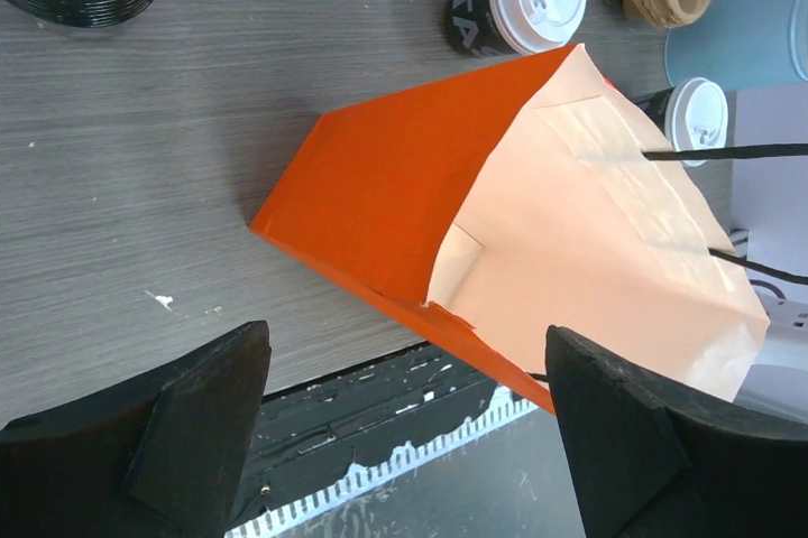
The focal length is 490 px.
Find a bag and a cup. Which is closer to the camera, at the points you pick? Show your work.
Bag: at (412, 170), depth ~ 21.6 cm
Cup: at (495, 27), depth ~ 37.1 cm
Compare the depths: 21.6 < 37.1
Closer: bag
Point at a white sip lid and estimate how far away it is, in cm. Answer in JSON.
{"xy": [538, 22], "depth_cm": 35.8}
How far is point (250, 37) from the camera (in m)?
0.357
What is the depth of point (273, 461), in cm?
42.1
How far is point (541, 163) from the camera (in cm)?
27.5
